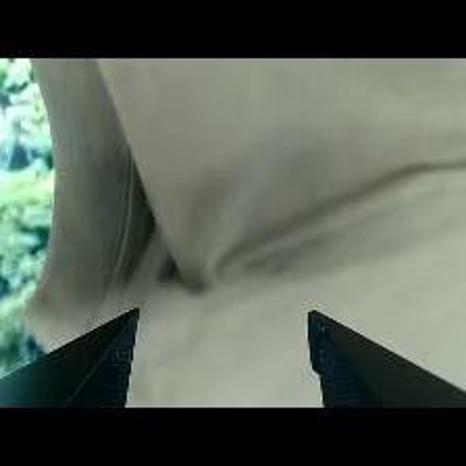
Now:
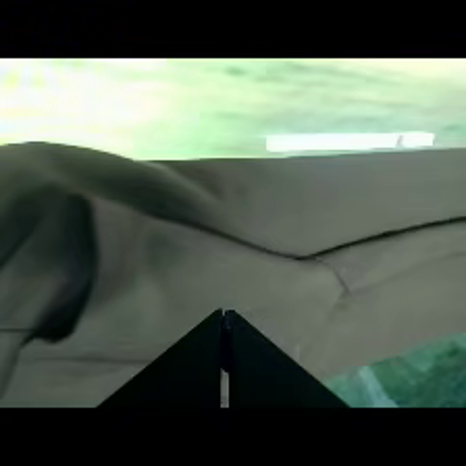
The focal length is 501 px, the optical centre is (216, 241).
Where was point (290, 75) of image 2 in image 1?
out of view
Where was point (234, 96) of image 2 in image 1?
out of view
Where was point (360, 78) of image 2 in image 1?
out of view
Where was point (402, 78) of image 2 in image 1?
out of view
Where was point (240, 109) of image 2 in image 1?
out of view
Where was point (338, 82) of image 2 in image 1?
out of view
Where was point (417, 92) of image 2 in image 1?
out of view
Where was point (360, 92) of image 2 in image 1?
out of view
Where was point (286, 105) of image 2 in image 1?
out of view
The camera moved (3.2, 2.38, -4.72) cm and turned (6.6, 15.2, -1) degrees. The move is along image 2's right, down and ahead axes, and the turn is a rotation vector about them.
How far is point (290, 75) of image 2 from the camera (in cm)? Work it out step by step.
In image 1: out of view, so can't triangulate
Depth by eye ≈ 27.5 cm
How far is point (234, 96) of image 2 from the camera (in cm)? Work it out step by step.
In image 1: out of view, so can't triangulate
Depth by eye ≈ 26.3 cm
